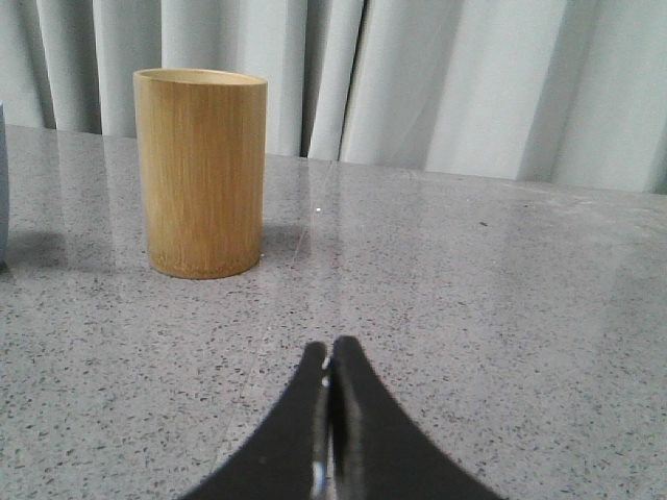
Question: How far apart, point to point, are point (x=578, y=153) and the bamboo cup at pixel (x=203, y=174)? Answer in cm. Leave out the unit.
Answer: 55.2

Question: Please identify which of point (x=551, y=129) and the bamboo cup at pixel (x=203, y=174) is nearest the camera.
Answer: bamboo cup at pixel (x=203, y=174)

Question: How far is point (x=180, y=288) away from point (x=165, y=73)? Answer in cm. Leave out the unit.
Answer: 14.6

